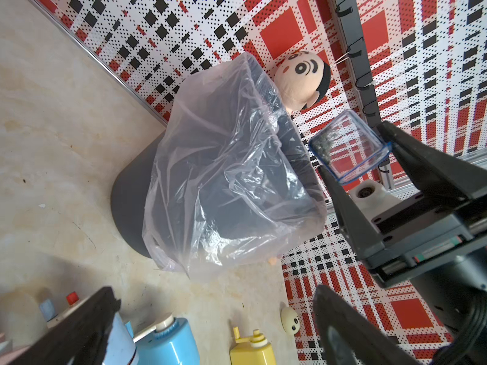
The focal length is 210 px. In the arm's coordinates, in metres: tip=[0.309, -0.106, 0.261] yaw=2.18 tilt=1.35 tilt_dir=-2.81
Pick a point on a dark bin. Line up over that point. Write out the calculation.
Dark bin: at (228, 176)
Spot straight below the gripper: (20, 344)
Gap right in the picture ≈ 0.032 m
Gap up in the picture ≈ 0.101 m
Picture right, in the arm's axes = (cos(yaw), sin(yaw)) = (cos(2.18), sin(2.18)) = (-0.572, 0.820)
Picture up, in the arm's axes = (-sin(yaw), cos(yaw)) = (-0.820, -0.572)
Move = gap right × picture right + gap up × picture up = 0.032 × (-0.572, 0.820) + 0.101 × (-0.820, -0.572) = (-0.101, -0.032) m
Goal = tip + move = (0.309, -0.106) + (-0.101, -0.032) = (0.208, -0.138) m
Length of the move = √((-0.101)² + (-0.032)²) = 0.106 m
Lined up to begin with (within 0.02 m)? 0.106 ≥ 0.02, so no
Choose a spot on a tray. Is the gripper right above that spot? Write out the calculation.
Tray: at (351, 148)
Spot straight below the gripper: (20, 344)
Gap right in the picture ≈ 0.098 m
Gap up in the picture ≈ 0.126 m
Picture right, in the arm's axes = (cos(yaw), sin(yaw)) = (cos(2.18), sin(2.18)) = (-0.572, 0.820)
Picture up, in the arm's axes = (-sin(yaw), cos(yaw)) = (-0.820, -0.572)
Move = gap right × picture right + gap up × picture up = 0.098 × (-0.572, 0.820) + 0.126 × (-0.820, -0.572) = (-0.159, 0.008) m
Goal = tip + move = (0.309, -0.106) + (-0.159, 0.008) = (0.150, -0.098) m
Length of the move = √((-0.159)² + 0.008²) = 0.159 m
Lined up (within 0.02 m)? 0.159 ≥ 0.02, so no
